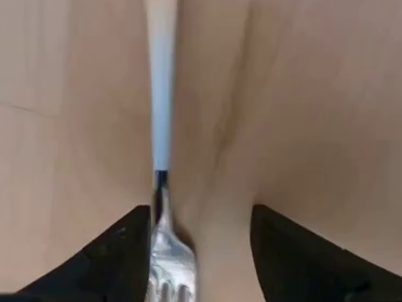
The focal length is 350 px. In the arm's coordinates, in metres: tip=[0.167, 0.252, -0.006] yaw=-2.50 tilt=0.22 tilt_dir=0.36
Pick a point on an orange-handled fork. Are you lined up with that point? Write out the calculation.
Orange-handled fork: at (167, 242)
Going straight down, the gripper lands at: (205, 221)
Gap right in the image ~ -0.012 m
Gap up in the image ~ -0.007 m
Image right, in the arm's axes = (cos(yaw), sin(yaw)) = (cos(-2.50), sin(-2.50)) = (-0.801, -0.598)
Image up, in the arm's axes = (-sin(yaw), cos(yaw)) = (0.598, -0.801)
Move = gap right * image right + gap up * image up = -0.012 * (-0.801, -0.598) + (-0.007) * (0.598, -0.801) = (0.005, 0.013) m
Goal = tip + move = (0.167, 0.252) + (0.005, 0.013) = (0.172, 0.265) m
Length of the move = sqrt(0.005**2 + 0.013**2) = 0.014 m
Lined up (within 0.02 m)? 0.014 < 0.02, so yes
